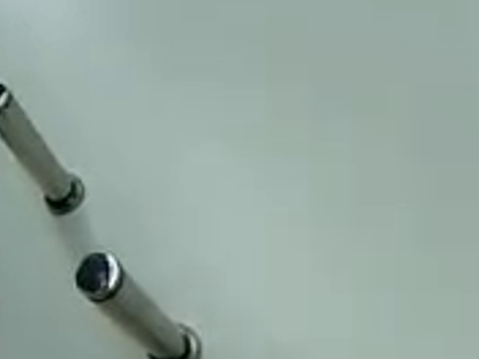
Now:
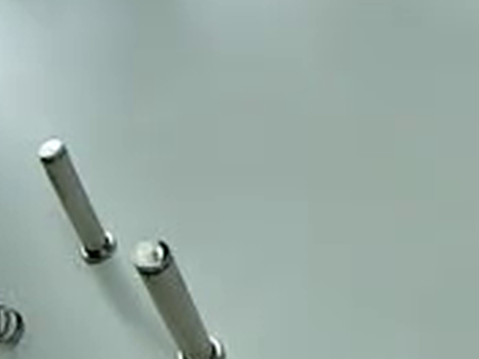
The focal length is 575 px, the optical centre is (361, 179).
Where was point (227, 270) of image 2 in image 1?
[207, 237]
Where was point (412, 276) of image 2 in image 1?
[425, 264]
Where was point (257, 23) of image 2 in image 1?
out of view
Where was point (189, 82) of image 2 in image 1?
out of view
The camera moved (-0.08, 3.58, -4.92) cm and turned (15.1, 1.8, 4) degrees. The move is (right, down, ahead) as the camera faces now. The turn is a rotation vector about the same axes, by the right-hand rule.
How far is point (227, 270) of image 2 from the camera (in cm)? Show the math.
In image 1: (207, 237)
Lens distortion: small
Without the rotation = (207, 237) rotated by (-15.1, -1.8, -4) degrees = (187, 412)
Disparity in y = 412 - 270 = 142 px
Pixels from centre = 412 - 179 = 233 px
Depth = (focal length × move down - pixels from centre × move ahead) / disparity = (575 × 3.58 - 233 × (-4.92)) / 142 = (2058.5 - (-1146.36)) / 142 = 3204.86 / 142 = 22.6 cm
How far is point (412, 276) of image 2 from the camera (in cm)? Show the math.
In image 1: (425, 264)
Lens distortion: small
Without the rotation = (425, 264) rotated by (-15.1, -1.8, -4) degrees = (423, 424)
Disparity in y = 424 - 276 = 148 px
Pixels from centre = 424 - 179 = 245 px
Depth = (focal length × move down - pixels from centre × move ahead) / disparity = (575 × 3.58 - 245 × (-4.92)) / 148 = (2058.5 - (-1205.4)) / 148 = 3263.9 / 148 = 22.1 cm
